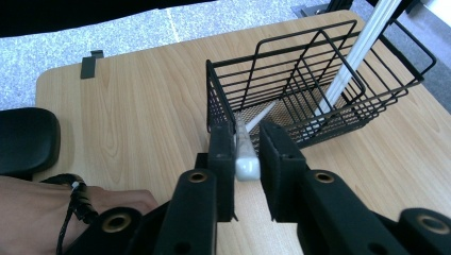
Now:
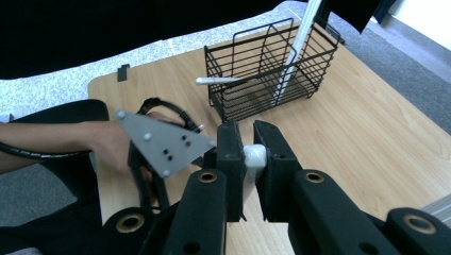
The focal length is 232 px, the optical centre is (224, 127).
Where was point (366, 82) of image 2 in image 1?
[424, 114]
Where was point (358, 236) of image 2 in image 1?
on the gripper
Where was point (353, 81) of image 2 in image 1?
[407, 110]
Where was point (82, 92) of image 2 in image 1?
[62, 62]
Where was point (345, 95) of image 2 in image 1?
[395, 131]
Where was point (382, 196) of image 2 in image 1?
out of view
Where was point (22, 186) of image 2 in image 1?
out of view
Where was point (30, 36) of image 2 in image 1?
out of view
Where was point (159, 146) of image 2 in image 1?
out of view
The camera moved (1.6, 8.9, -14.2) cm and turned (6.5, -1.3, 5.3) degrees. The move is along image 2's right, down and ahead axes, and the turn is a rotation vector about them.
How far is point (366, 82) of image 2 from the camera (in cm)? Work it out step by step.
Same point in image 1: (424, 114)
Lens distortion: small
Without the rotation = (424, 114) rotated by (-6.5, 1.3, -5.3) degrees = (432, 121)
Parallax in x = 432 - 366 = 66 px
Pixels from centre = 432 - 224 = 208 px
Depth = (focal length * move right - pixels from centre * move ahead) / parallax = (232 * 1.6 - 208 * (-14.2)) / 66 = (371.2 - (-2953.6)) / 66 = 3324.8 / 66 = 50.4 cm
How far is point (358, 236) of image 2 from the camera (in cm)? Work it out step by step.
Same point in image 1: it moves with the camera, so can't triangulate
Depth by eye ~ 4.9 cm
